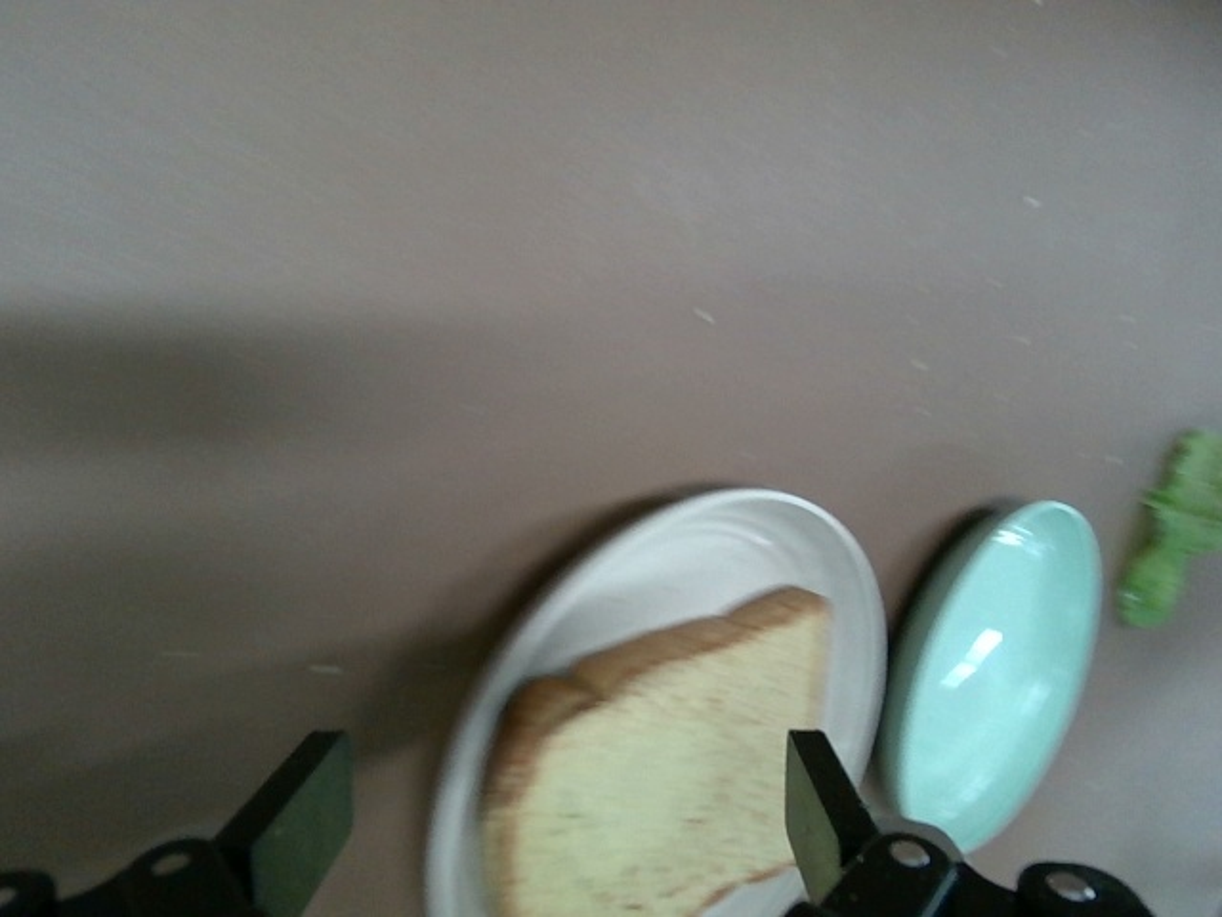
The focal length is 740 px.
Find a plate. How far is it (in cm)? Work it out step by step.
Pixel: (995, 648)
Opposite edges: (931, 822), (1052, 500)
Size in the image = sqrt((1052 - 931)**2 + (822 - 500)**2) = 344 px
True size ~ 19.3 cm
Depth = focal length * true size / size in the image = 740 * 19.3 / 344 = 41.5 cm
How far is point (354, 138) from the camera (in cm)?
17.7
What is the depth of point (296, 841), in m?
0.125
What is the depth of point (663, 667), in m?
0.247
